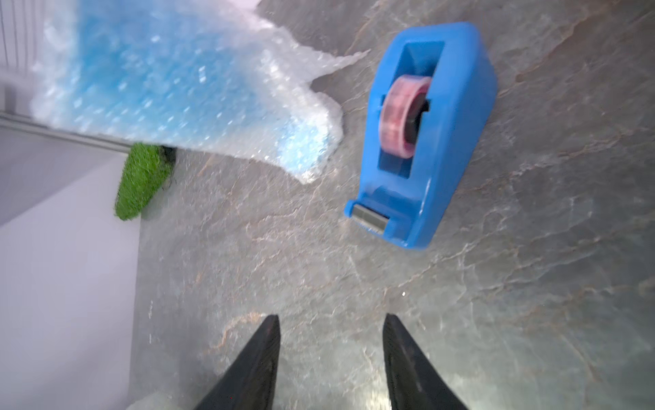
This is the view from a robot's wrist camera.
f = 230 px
Input: Estimate the blue tape dispenser's real width, not how big it looks in the image. (in inches)
Output: 2.6
Input: Give the depth of the bubble wrap relative to the camera. (in inches)
Output: 4.5
Input: Give me the range from the camera to the blue tape dispenser. (in inches)
Output: 4.5
